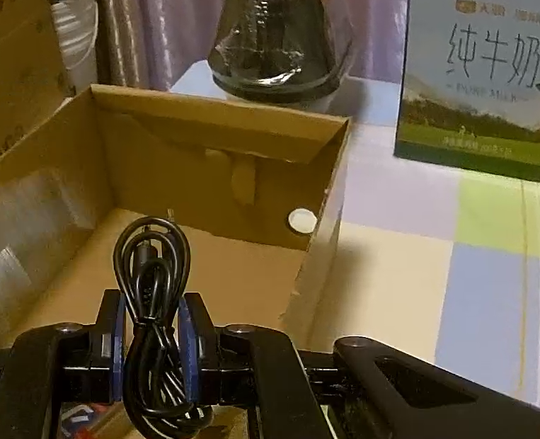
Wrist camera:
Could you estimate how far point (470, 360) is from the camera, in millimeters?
358 mm

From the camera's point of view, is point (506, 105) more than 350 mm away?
yes

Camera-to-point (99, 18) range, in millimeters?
1491 mm

